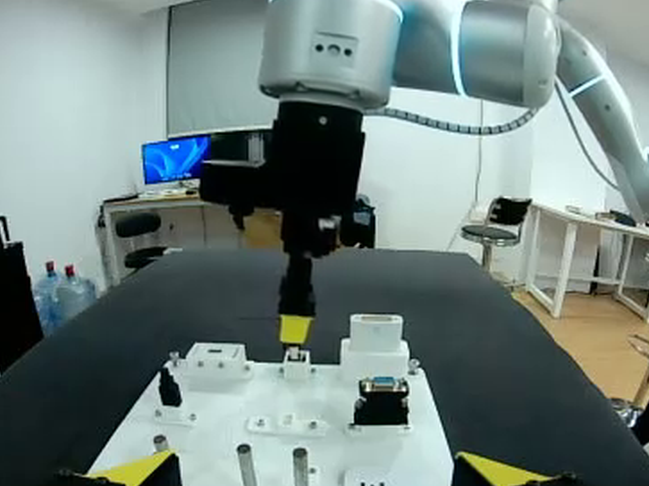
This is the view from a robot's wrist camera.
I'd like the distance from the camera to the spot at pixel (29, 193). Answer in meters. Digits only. 1.78
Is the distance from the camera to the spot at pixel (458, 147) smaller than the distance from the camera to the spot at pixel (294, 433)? No
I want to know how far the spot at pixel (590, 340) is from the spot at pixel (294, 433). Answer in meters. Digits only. 2.62
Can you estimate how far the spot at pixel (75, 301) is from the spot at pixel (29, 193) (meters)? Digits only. 0.82
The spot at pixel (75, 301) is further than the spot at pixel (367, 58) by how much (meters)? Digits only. 1.42
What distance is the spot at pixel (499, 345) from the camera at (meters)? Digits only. 0.39
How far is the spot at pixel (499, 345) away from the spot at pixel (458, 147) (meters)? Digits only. 3.00
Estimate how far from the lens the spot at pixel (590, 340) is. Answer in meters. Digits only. 2.05
